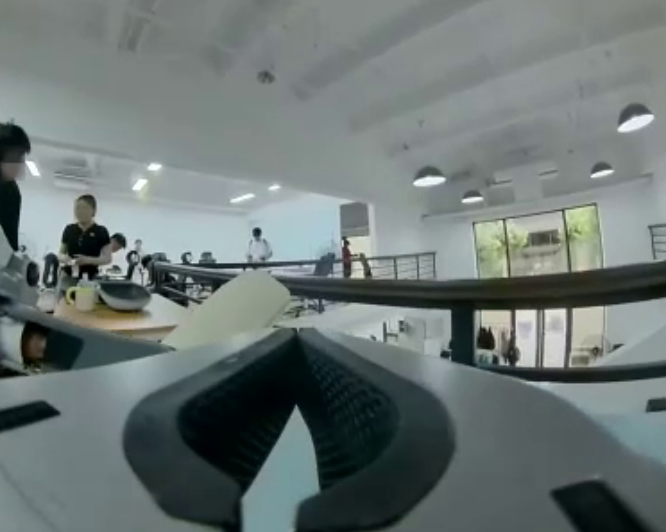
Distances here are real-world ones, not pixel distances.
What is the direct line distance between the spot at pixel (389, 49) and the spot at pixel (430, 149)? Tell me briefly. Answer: That's roughly 2.69 metres.
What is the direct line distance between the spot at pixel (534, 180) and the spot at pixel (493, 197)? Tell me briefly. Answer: That's roughly 0.96 metres.
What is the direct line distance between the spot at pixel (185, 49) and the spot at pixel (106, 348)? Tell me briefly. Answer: That's roughly 3.66 metres.
